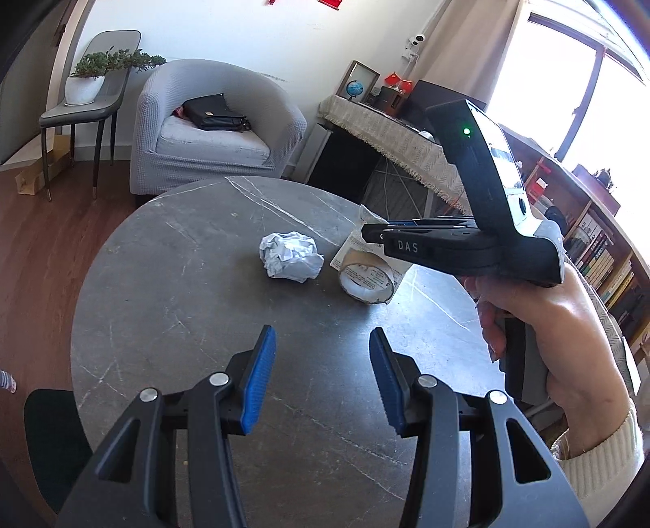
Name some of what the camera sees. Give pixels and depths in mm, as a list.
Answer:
- crumpled white paper ball (291, 260): 183 mm
- round grey marble table (171, 293): 153 mm

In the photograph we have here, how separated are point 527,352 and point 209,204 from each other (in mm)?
314

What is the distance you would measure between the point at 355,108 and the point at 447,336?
4.583ft

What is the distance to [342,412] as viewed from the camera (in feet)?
0.476

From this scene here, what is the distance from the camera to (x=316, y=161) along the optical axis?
145.6cm

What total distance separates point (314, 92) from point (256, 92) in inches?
20.19

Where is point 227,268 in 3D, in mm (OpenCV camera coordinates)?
(-78, -1, 194)

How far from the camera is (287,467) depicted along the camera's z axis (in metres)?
0.105

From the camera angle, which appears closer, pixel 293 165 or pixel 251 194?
pixel 251 194

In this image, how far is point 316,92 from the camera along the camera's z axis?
133.8 cm

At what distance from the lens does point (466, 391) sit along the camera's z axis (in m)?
0.204

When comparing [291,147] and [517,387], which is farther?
[291,147]

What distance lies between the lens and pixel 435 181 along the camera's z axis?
881 millimetres

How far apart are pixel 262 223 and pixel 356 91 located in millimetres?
1576

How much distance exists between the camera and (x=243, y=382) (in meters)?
0.078

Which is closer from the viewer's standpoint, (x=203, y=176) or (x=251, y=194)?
(x=251, y=194)

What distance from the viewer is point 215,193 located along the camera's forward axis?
0.263m

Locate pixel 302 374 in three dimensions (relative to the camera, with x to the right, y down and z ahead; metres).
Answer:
(-0.013, 0.070, 0.156)
